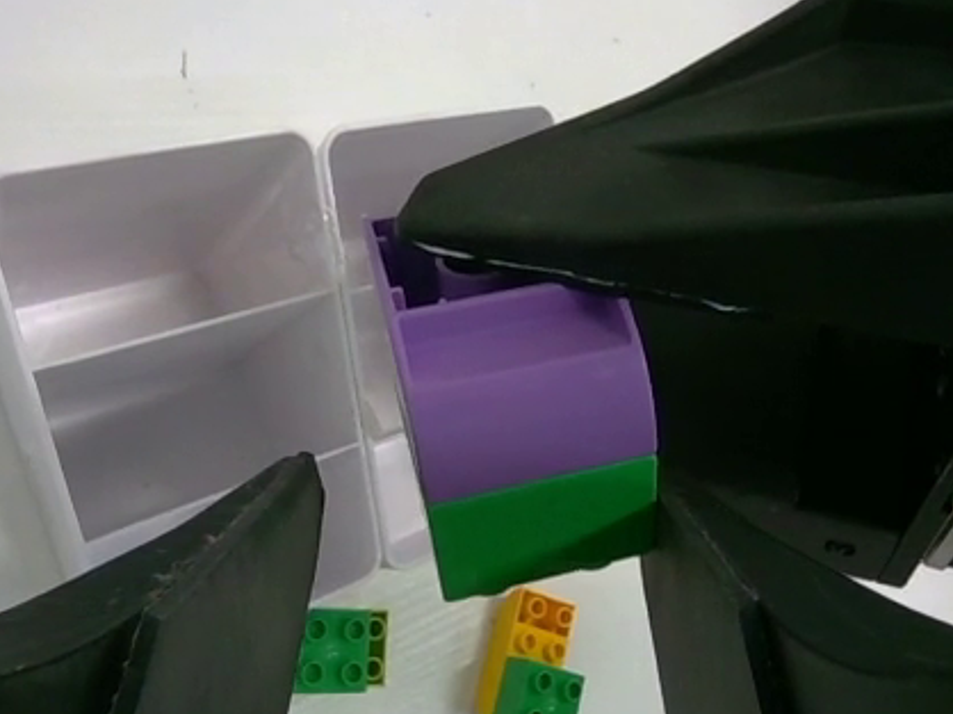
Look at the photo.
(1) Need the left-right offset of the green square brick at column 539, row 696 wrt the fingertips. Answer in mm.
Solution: Right: 18 millimeters.
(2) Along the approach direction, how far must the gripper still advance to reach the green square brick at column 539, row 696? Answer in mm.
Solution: 58 millimeters.
